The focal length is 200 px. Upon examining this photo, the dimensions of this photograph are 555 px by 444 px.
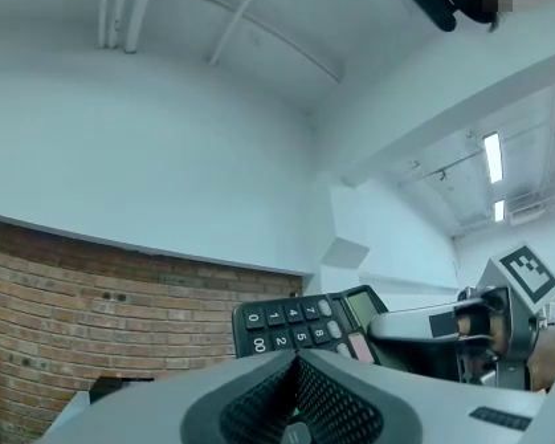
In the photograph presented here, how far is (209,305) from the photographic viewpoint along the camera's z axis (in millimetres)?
952

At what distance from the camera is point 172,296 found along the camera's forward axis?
2.863 ft

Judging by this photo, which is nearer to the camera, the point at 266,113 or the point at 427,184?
the point at 266,113

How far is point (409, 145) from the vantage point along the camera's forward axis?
1.138 metres

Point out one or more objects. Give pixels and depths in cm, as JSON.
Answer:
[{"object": "calculator", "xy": [302, 320], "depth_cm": 14.5}]

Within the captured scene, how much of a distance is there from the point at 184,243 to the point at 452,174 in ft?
12.702

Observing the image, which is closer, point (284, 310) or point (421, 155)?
point (284, 310)

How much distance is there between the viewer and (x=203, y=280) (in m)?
0.988

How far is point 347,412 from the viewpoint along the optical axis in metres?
0.052

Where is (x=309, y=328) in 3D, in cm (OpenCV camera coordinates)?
(2.4, 8.3, 14.1)

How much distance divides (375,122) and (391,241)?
1424 mm

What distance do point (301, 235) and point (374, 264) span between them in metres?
0.917

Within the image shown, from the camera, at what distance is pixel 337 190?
1.391 m

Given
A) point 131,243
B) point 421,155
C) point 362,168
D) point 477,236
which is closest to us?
point 131,243

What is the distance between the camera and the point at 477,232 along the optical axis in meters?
3.966

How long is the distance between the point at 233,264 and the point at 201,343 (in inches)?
17.19

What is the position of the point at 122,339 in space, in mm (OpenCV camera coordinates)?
(-696, 487, 667)

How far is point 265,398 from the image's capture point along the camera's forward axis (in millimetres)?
67
